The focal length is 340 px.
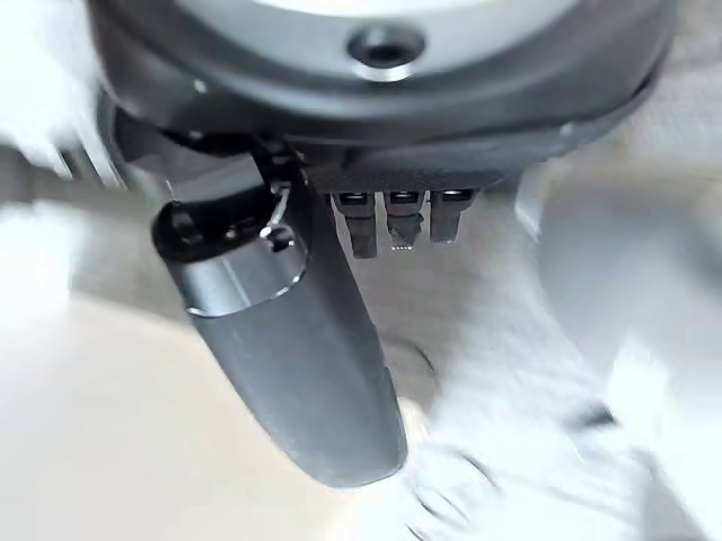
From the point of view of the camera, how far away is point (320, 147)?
0.063 metres

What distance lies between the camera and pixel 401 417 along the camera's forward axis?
11.0cm

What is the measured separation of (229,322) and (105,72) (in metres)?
0.044

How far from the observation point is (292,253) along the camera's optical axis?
0.064 meters

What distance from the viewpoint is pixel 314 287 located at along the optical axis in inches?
2.74

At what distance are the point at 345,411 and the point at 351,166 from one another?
0.060 metres

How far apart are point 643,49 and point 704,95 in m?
0.282

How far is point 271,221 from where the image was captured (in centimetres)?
6.1

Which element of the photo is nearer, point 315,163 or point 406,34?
point 406,34

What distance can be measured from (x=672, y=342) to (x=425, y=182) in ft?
0.686

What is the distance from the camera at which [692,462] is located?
18.7 cm

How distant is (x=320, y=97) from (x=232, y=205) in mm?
25

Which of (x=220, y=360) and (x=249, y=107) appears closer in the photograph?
(x=249, y=107)

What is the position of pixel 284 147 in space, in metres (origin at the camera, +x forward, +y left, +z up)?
(0.062, 0.013, 0.024)

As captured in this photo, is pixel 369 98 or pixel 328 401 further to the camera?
pixel 328 401

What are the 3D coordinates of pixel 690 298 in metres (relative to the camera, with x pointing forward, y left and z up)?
(0.191, -0.189, -0.010)

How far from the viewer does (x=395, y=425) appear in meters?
0.104

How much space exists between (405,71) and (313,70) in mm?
14

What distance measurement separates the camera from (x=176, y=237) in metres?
0.064

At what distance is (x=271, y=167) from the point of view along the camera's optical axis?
0.206 ft

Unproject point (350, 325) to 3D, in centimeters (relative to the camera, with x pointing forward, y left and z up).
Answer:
(8.1, 0.2, -1.0)
